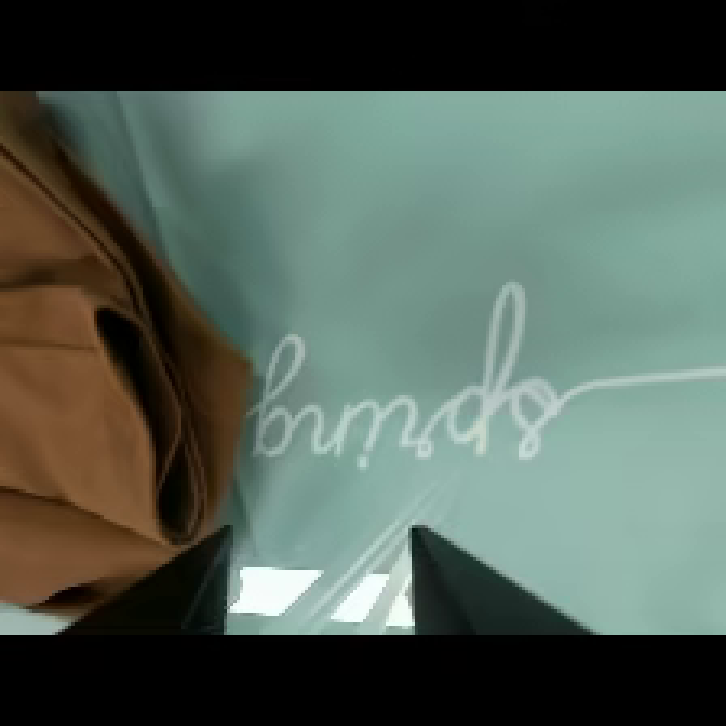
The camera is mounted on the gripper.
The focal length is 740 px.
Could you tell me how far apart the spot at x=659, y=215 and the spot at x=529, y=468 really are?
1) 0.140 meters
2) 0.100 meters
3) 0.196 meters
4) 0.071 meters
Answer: 4) 0.071 meters
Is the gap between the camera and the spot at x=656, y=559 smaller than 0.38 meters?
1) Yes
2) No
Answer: 1) Yes
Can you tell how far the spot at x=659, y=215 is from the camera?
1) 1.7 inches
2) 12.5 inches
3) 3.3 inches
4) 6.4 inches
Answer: 4) 6.4 inches
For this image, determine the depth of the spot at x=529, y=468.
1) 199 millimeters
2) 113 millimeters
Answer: 1) 199 millimeters
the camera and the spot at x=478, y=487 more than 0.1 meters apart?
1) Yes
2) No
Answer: 1) Yes
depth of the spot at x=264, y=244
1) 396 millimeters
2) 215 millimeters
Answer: 2) 215 millimeters
